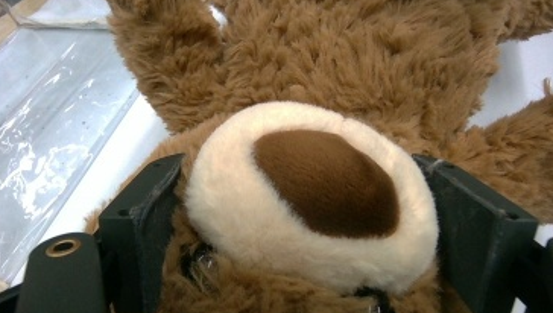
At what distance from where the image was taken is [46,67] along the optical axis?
0.302 meters

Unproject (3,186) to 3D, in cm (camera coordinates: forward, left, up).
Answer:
(23.1, 19.6, -2.1)

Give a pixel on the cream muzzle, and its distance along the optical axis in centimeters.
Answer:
(239, 208), 7.8 centimeters

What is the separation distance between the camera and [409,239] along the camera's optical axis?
0.250 feet

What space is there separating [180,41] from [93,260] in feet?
0.360

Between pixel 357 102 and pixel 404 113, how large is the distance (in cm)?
1.8

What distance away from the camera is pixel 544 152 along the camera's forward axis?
0.316ft

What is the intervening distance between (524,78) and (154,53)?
0.241m

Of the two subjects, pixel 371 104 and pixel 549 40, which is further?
pixel 549 40

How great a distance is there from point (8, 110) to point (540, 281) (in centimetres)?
35.8

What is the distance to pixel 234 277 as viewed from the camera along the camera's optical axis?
0.076 metres

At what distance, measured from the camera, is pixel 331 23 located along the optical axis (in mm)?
137

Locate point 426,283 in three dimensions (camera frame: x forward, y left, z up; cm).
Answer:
(7.9, -3.6, -3.0)

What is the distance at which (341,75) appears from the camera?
0.128 meters

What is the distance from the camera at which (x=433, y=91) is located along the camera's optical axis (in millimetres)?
125

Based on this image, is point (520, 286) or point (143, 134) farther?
point (143, 134)

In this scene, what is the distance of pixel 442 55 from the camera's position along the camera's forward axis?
126 mm

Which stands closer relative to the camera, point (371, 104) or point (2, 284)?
point (371, 104)
